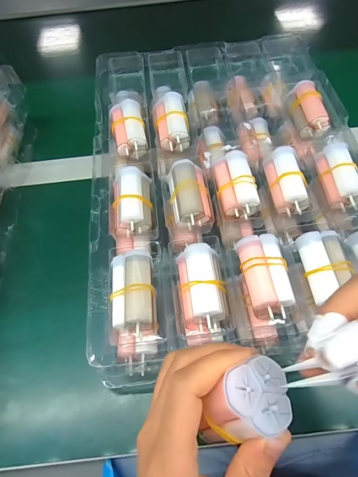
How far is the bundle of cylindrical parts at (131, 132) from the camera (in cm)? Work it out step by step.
Endpoints: (122, 100), (136, 159)
Actual span ≈ 6.7 cm
Apparent span = √((136 - 122)² + (159 - 100)²) = 61 px
Focal length ≈ 310 px
Distance = focal length × actual span / apparent span = 310 × 6.7 / 61 = 34.0 cm
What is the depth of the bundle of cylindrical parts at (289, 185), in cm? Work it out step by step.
Endpoints: (279, 146), (300, 214)
Actual span ≈ 7.0 cm
Apparent span = √((300 - 279)² + (214 - 146)²) = 71 px
Distance = focal length × actual span / apparent span = 310 × 7.0 / 71 = 30.6 cm
